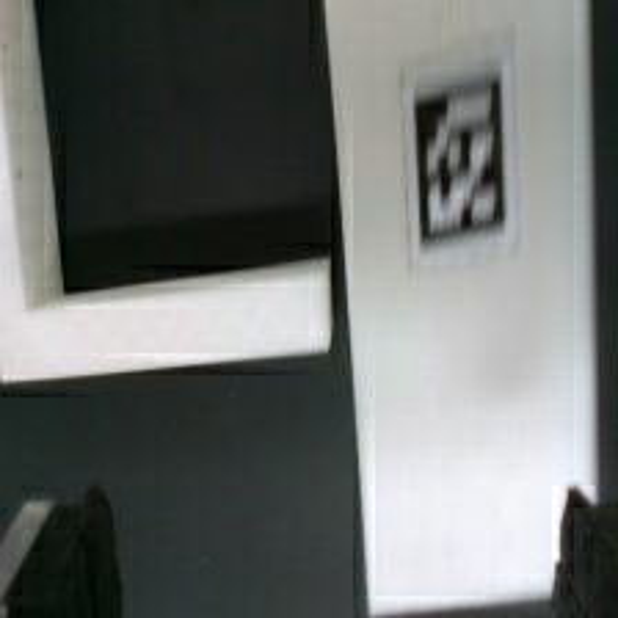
In the depth comparison of the spot at pixel [589, 103] and the spot at pixel [20, 475], the closer one is the spot at pixel [589, 103].
The scene depth at the spot at pixel [249, 481] is 24.6 cm.
The range from the camera to the spot at pixel [282, 307] is 20.1 cm.
From where the picture was taken, the spot at pixel [202, 128] is about 22.8 cm away.
The spot at pixel [277, 86] has a depth from the camera of 22.2 cm.
